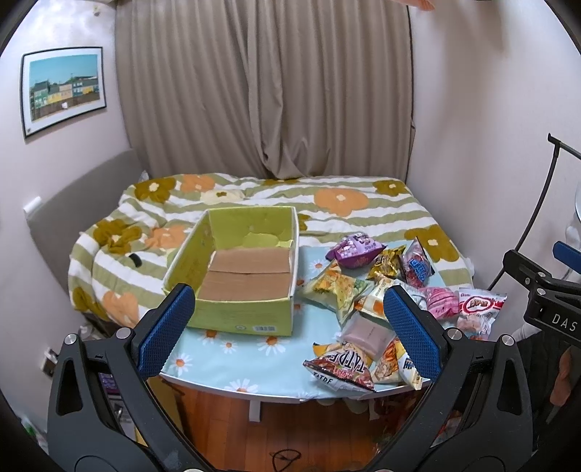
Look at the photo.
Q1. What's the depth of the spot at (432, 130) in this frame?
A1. about 109.6 centimetres

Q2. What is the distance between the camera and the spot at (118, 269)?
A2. about 78.6 centimetres

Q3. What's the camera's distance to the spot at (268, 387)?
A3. about 31.2 centimetres

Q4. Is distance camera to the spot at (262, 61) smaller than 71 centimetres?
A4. nope

